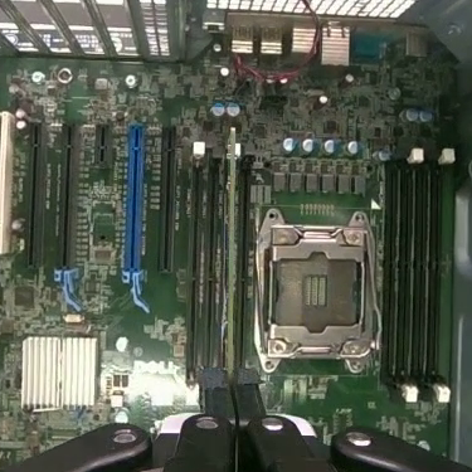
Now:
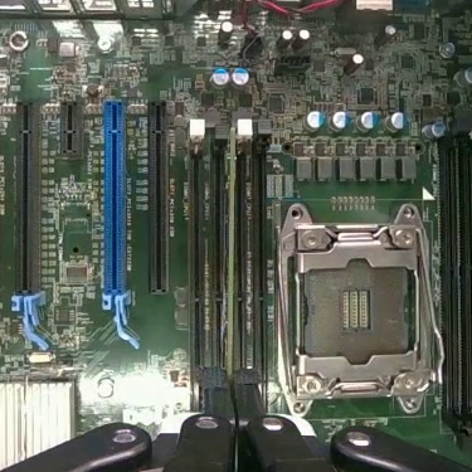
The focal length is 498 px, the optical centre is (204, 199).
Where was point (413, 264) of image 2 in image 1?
[361, 258]
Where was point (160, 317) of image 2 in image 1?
[165, 291]
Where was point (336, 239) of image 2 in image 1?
[302, 236]
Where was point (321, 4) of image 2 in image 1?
[296, 58]
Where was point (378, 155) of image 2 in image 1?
[337, 173]
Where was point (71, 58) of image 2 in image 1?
[104, 90]
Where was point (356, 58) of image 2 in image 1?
[322, 99]
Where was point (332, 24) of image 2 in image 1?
[306, 70]
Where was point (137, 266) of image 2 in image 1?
[150, 251]
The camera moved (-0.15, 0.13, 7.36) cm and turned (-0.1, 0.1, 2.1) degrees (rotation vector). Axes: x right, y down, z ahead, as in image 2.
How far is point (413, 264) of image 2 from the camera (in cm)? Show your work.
Match in image 1: (361, 258)
Lens distortion: small
With the camera's turn undone = (361, 258) rotated by (0.1, -0.1, -2.1) degrees = (362, 251)
Shift in x = 362 − 413 = -51 px
Pixels from centre = 362 − 204 = 158 px
Depth = (focal length × move right − pixels from centre × move ahead) ÷ shift = (498 × (-0.15) − 158 × 7.36) ÷ (-51) = (-74.7 − 1162.88) ÷ (-51) = -1237.58 ÷ (-51) = 24.3 cm
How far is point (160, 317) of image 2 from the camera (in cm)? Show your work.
Match in image 1: (165, 291)
Lens distortion: small
With the camera's turn undone = (165, 291) rotated by (0.1, -0.1, -2.1) degrees = (168, 291)
Shift in y = 291 − 317 = -26 px
Pixels from centre = 291 − 199 = 92 px
Depth = (focal length × move down − pixels from centre × move ahead) ÷ shift = (498 × 0.13 − 92 × 7.36) ÷ (-26) = (64.74 − 677.12) ÷ (-26) = -612.38 ÷ (-26) = 23.6 cm
